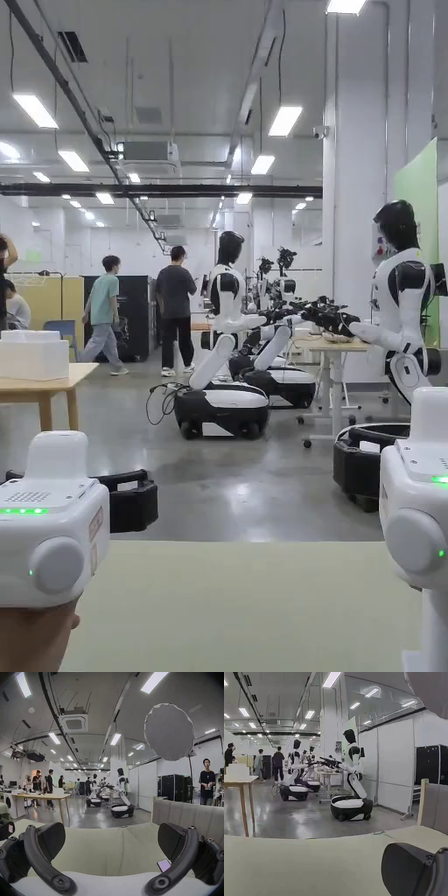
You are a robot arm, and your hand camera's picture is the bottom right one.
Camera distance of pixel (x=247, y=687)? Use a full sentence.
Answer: The photo places pixel (x=247, y=687) at a depth of 5.58 meters.
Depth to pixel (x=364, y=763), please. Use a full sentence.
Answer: Relative to the camera, pixel (x=364, y=763) sits at a depth of 3.96 meters.
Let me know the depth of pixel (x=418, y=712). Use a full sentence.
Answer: The camera sees pixel (x=418, y=712) at a depth of 6.62 meters.
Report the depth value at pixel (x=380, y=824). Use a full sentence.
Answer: In this image, the depth of pixel (x=380, y=824) is roughly 2.43 meters.
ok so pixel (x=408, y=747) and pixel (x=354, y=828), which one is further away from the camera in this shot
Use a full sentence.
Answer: Comparing how far pixel (x=408, y=747) and pixel (x=354, y=828) are from the camera, the farther is pixel (x=408, y=747).
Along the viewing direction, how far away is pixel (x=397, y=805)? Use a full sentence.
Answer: The photo places pixel (x=397, y=805) at a depth of 2.95 meters.
